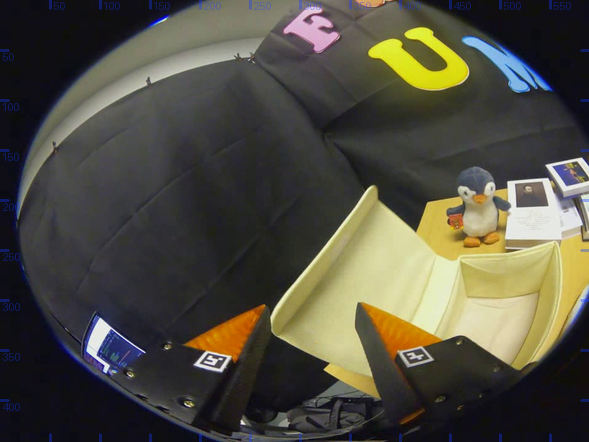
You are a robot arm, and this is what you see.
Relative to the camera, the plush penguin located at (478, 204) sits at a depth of 13.3 in.
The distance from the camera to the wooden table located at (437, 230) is 23.2 in.
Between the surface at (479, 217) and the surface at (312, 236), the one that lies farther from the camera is the surface at (312, 236).
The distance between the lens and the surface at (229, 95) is 26.0 in.
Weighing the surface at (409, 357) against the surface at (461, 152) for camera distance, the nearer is the surface at (409, 357).
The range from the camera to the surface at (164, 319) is 19.1 in.
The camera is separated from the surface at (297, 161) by 31.8 in.
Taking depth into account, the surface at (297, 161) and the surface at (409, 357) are 32.7 in apart.
